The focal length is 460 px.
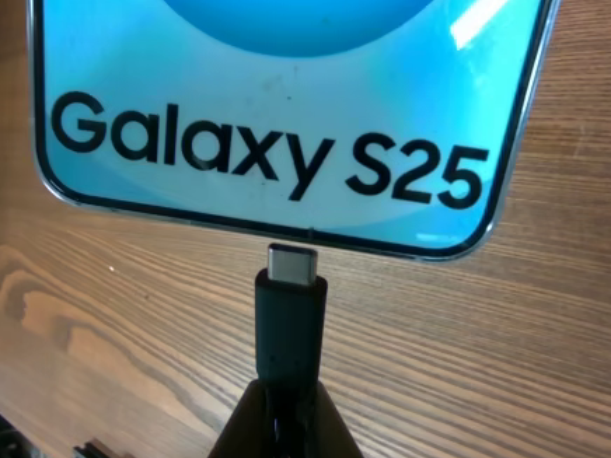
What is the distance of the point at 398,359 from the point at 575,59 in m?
0.20

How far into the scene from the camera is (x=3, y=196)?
0.65m

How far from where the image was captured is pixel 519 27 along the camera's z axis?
0.06 meters

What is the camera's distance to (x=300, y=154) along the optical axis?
65mm

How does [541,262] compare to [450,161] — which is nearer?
[450,161]

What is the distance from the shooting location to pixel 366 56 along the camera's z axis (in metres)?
0.06

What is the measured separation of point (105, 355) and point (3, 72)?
0.48m

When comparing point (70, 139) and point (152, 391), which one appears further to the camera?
point (152, 391)

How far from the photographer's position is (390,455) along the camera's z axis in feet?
0.99

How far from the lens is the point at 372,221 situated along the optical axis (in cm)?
6.7

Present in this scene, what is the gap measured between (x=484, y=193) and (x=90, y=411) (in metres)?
0.55

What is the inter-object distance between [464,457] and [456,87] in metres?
0.28

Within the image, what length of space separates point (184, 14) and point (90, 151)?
0.02m

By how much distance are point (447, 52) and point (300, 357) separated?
0.182 ft

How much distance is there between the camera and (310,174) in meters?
0.07

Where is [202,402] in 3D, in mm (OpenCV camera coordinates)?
(-92, 155, 400)

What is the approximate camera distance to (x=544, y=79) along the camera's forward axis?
0.26 m

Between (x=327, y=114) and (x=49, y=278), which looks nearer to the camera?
(x=327, y=114)

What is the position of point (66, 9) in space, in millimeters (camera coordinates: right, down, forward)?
(-33, -31, 62)

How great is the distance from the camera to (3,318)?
63.1cm

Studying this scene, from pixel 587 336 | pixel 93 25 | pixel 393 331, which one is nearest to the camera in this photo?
pixel 93 25

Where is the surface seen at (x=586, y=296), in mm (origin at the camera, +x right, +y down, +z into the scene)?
(149, 36, 246)

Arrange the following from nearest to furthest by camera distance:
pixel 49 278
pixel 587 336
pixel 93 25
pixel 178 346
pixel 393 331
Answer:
1. pixel 93 25
2. pixel 587 336
3. pixel 393 331
4. pixel 178 346
5. pixel 49 278
